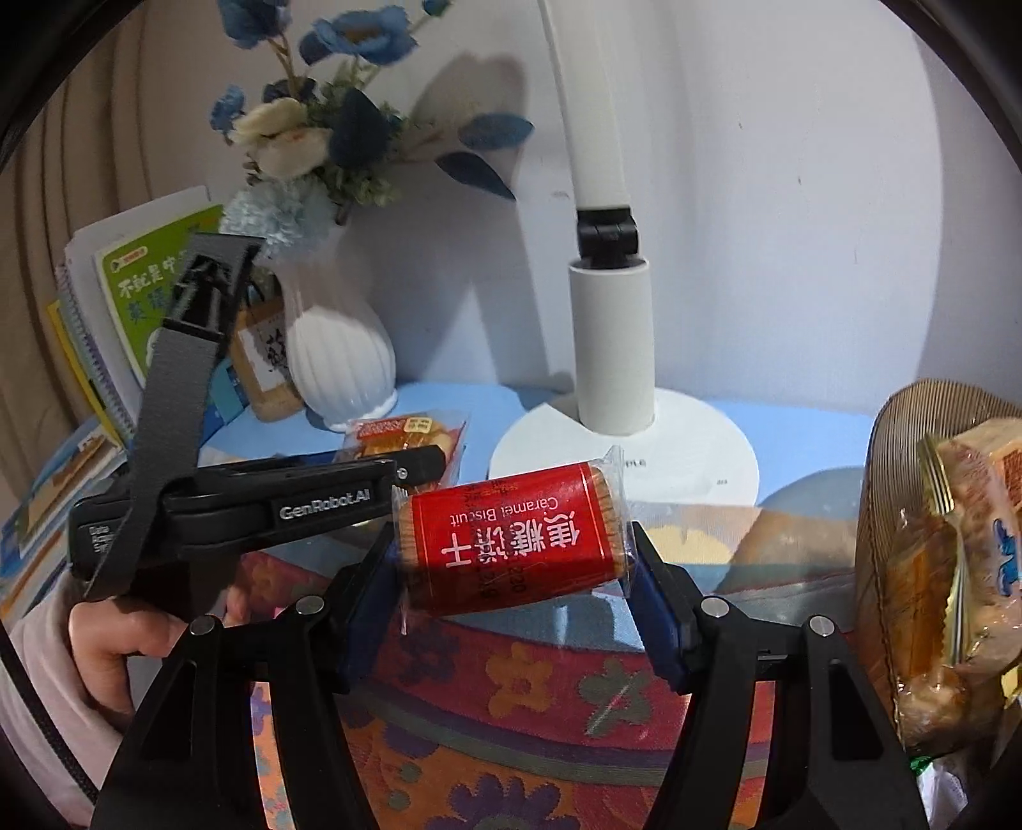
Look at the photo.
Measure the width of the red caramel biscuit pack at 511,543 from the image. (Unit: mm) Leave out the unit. 36
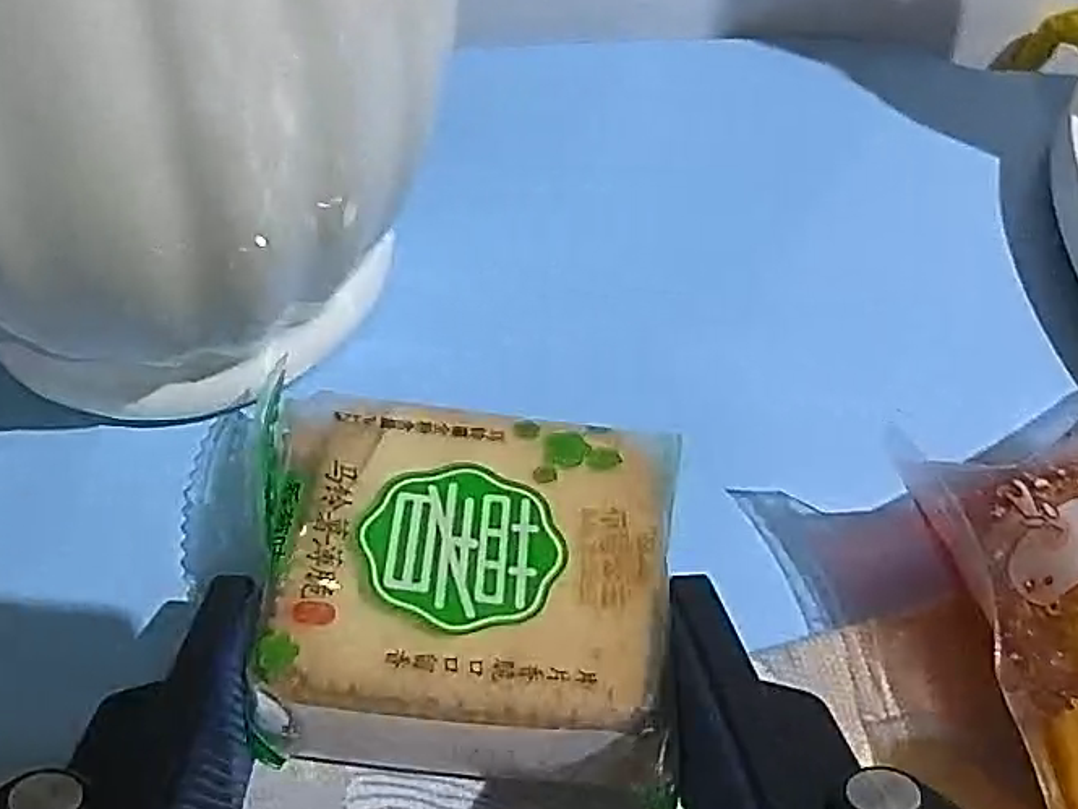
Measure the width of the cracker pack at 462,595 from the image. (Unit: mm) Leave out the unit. 47
